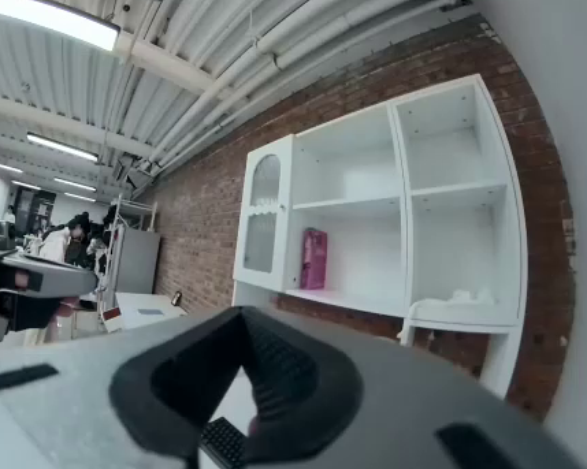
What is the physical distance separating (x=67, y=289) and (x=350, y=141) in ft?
3.181

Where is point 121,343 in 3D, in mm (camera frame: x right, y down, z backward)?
(-61, 44, -57)

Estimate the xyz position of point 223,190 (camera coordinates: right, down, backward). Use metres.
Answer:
(-0.594, -0.373, -1.673)

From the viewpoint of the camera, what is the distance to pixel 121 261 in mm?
1949

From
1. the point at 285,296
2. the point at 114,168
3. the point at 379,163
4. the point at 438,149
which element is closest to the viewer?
the point at 438,149

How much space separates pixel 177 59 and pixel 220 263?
1.735 metres

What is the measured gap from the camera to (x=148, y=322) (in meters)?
1.284

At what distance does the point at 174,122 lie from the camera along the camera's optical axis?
2052 millimetres

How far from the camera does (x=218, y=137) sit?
1.907m

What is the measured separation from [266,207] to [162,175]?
314.3 cm

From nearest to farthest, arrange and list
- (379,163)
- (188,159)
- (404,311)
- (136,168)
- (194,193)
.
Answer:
(404,311), (379,163), (194,193), (188,159), (136,168)

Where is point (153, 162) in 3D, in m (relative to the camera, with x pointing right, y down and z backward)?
(-1.953, -1.007, -2.377)

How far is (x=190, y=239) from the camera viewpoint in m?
1.902

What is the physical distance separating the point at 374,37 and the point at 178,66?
1.458 meters

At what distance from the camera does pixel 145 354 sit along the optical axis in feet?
0.182

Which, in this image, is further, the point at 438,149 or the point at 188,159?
the point at 188,159

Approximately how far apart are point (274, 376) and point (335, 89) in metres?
1.411

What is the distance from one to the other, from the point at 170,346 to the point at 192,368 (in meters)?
0.014

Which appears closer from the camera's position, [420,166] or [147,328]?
[147,328]

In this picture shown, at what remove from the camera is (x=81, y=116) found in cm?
161.6

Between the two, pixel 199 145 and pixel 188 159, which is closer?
pixel 199 145

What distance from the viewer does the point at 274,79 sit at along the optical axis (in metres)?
1.184

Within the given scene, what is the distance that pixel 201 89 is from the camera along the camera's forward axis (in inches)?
54.09
